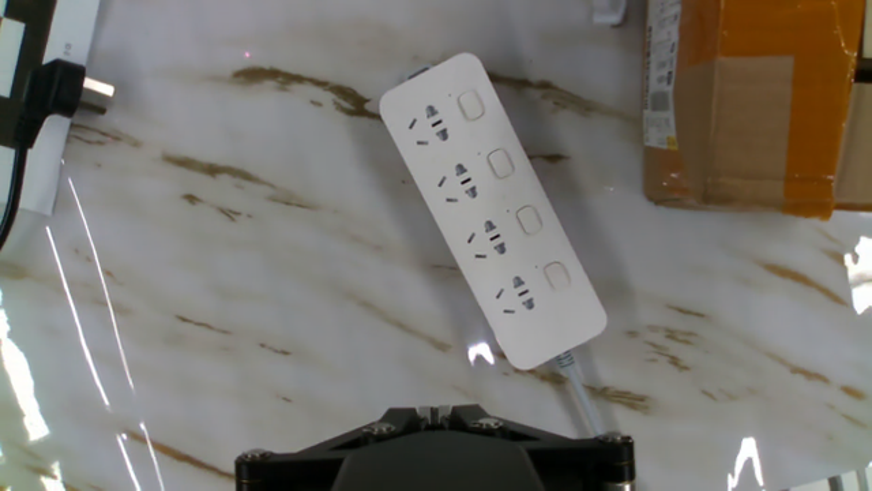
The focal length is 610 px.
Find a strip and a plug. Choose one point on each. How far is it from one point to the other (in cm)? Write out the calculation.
Strip: at (493, 209), depth ≈ 40.8 cm
Plug: at (61, 83), depth ≈ 39.1 cm
Difference in the image plane ≈ 28.7 cm
Depth difference = 40.8 - 39.1 = 1.7 cm
Distance = √(difference in the image plane² + depth difference²) = √(28.7² + 1.7²) = 28.8 cm
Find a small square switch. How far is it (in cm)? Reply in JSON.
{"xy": [500, 165], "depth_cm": 40.2}
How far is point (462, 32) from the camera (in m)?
0.425
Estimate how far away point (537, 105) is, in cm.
43.1
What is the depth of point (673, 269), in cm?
44.4
